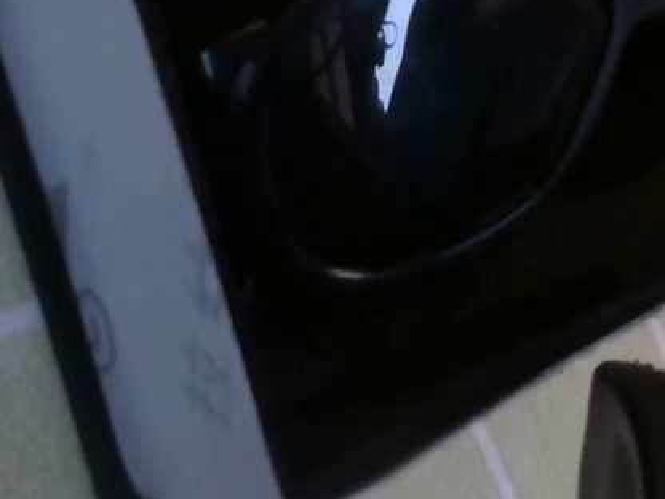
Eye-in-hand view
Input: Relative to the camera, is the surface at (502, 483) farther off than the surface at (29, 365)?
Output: yep
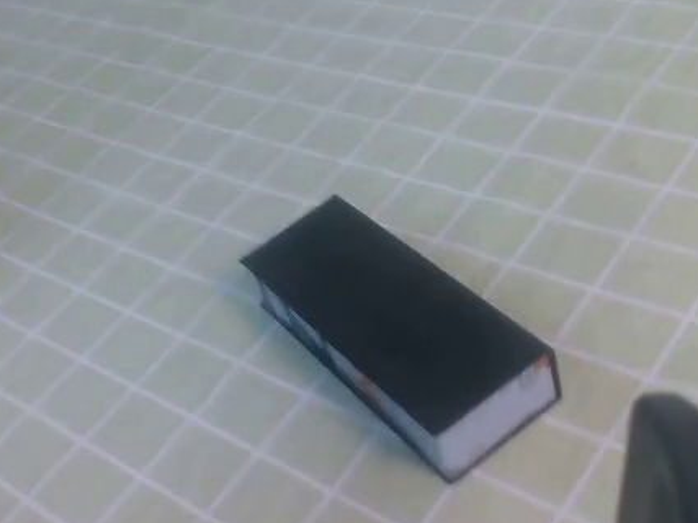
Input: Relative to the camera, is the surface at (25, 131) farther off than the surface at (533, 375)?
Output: yep
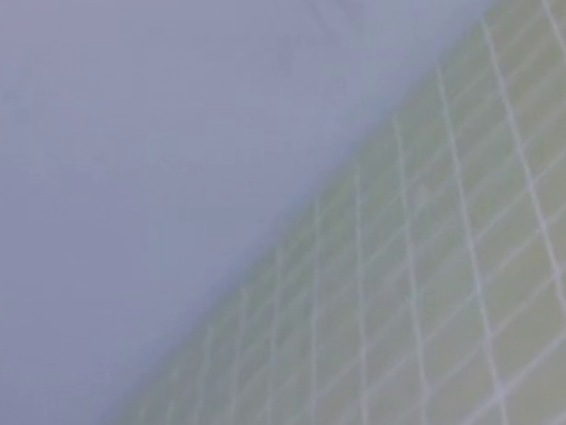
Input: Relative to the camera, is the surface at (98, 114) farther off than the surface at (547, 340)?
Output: yep
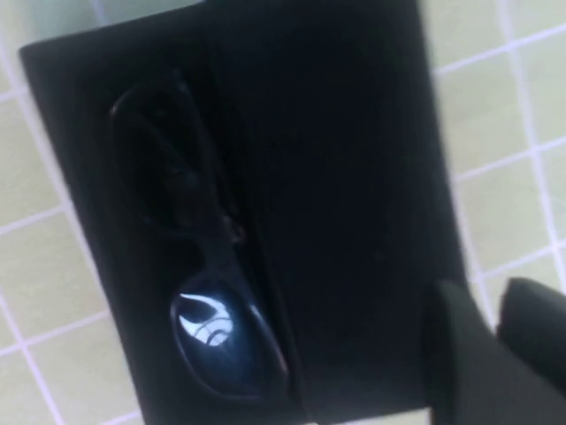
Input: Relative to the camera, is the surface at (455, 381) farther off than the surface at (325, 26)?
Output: nope
